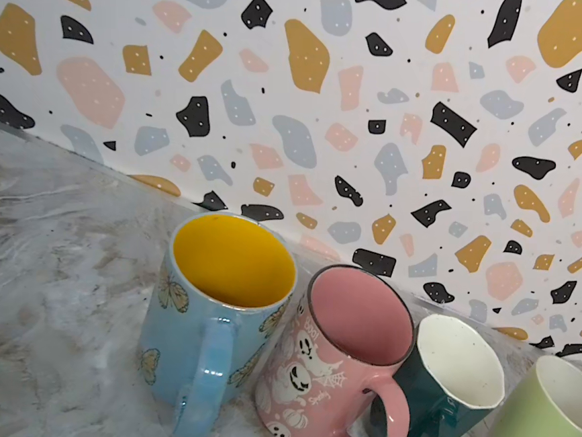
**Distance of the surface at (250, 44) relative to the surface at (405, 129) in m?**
0.167 metres

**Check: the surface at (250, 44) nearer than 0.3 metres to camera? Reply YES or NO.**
NO

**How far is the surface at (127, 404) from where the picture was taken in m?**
0.350 metres

